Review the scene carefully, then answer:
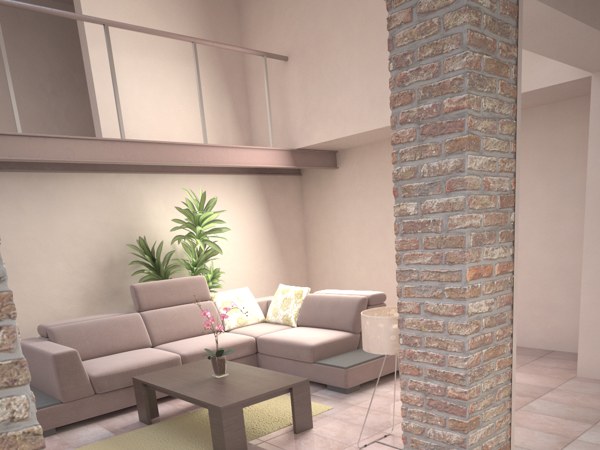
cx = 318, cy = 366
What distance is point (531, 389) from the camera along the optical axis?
13.4ft

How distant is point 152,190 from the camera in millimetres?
5816

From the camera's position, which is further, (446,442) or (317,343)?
(317,343)

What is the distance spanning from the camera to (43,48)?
21.4 feet

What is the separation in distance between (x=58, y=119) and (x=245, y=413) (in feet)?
17.0

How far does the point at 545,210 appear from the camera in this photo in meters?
4.95

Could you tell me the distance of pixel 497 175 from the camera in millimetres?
2387

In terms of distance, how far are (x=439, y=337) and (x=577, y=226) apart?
3092 mm

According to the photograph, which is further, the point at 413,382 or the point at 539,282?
the point at 539,282

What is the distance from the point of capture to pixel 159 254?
221 inches

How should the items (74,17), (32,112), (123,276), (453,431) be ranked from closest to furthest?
(453,431)
(74,17)
(123,276)
(32,112)

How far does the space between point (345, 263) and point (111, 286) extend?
291 cm

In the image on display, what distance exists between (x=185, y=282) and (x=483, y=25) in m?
3.70

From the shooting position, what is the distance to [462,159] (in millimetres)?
2214

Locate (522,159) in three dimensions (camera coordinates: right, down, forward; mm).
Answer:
(1922, -1949, 4994)

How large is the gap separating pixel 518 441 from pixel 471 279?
1275 millimetres

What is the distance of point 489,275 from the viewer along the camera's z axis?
2.44m

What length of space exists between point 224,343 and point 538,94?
11.0 feet

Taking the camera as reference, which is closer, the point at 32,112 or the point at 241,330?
the point at 241,330

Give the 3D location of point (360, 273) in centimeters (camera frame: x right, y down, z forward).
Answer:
(55, -119, 679)

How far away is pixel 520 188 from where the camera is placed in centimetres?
507

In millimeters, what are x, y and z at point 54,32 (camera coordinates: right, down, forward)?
(-3257, -4138, 6572)

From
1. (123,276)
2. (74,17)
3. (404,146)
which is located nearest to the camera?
(404,146)
